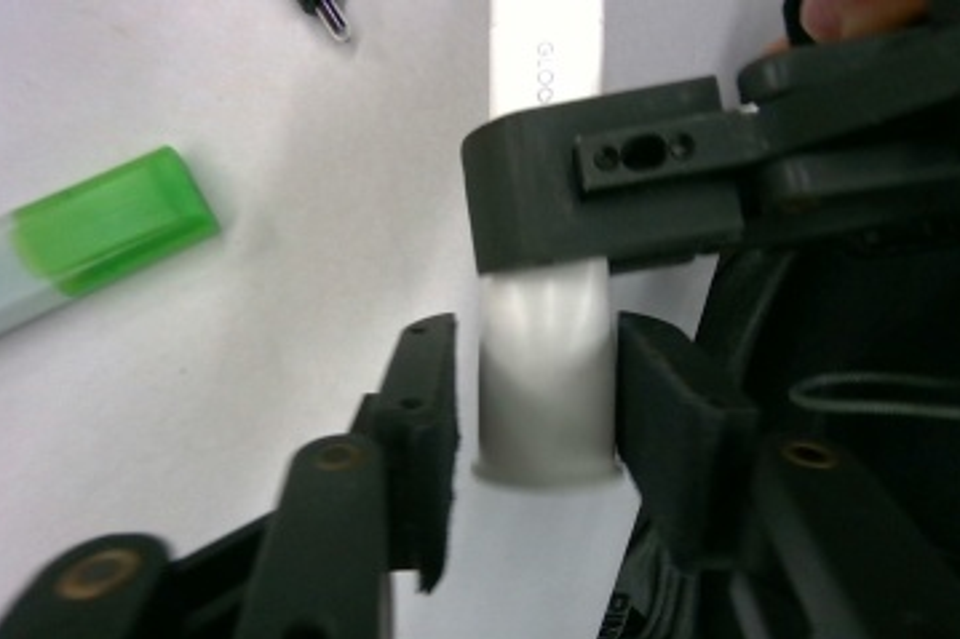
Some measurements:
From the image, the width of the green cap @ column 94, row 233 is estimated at 0.9 inches.
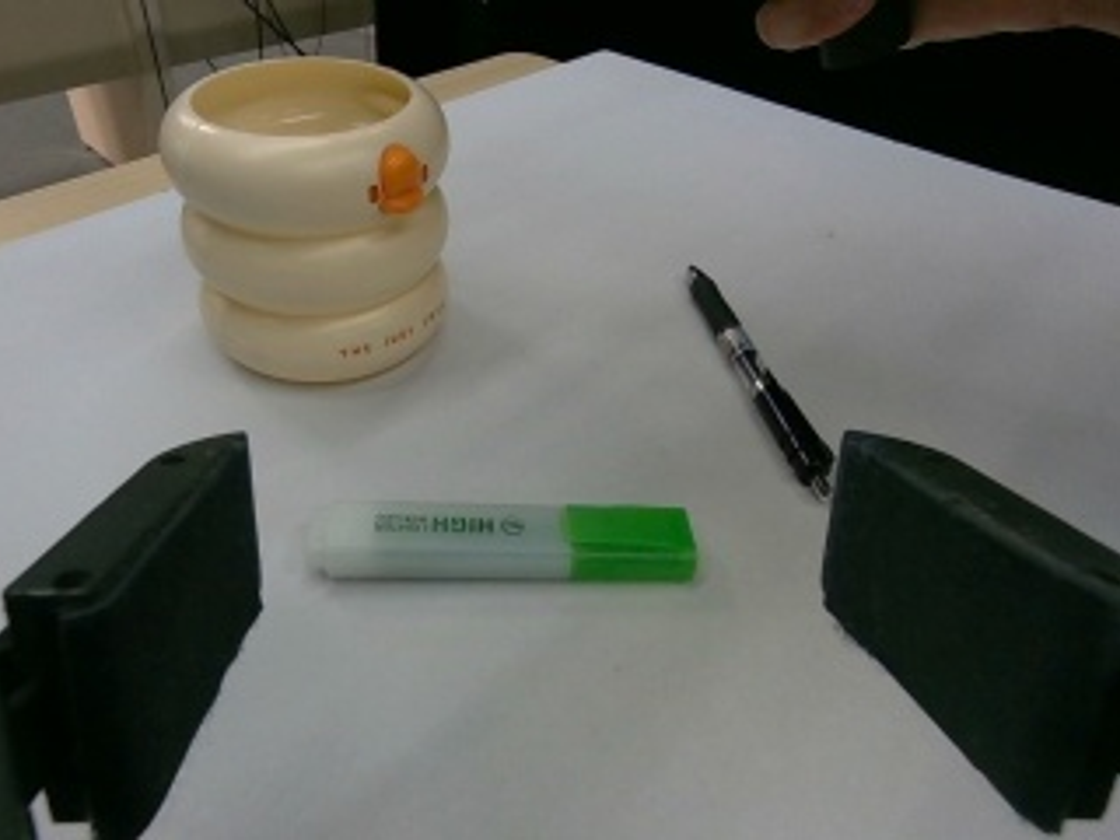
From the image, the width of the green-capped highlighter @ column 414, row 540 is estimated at 0.9 inches.
